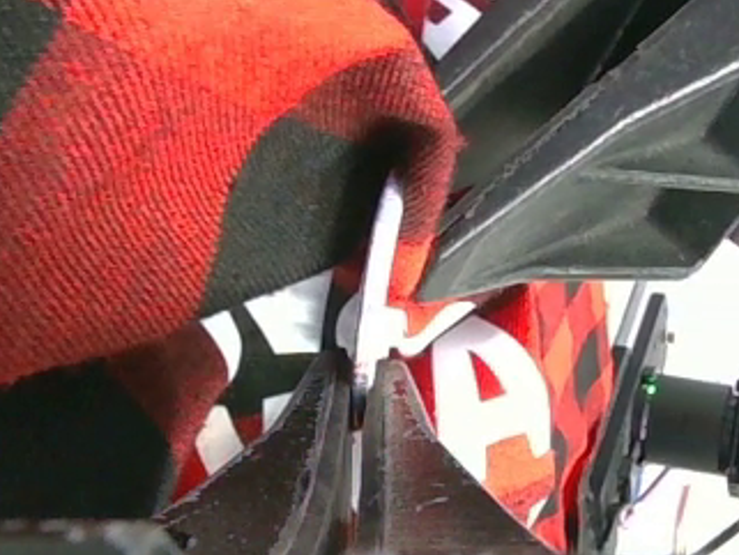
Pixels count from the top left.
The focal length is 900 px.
Q: At what distance from the camera does the spot at (503, 81) appear? Answer in centimeters. Answer in JSON.
A: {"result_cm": 16.1}
Q: From where this photo was taken, how far away is the spot at (572, 422)? Answer in centimeters. Answer in JSON.
A: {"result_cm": 47.1}
Q: Tell me the distance between the camera and the spot at (427, 201). Answer in centimeters. Answer in JSON.
A: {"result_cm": 14.6}
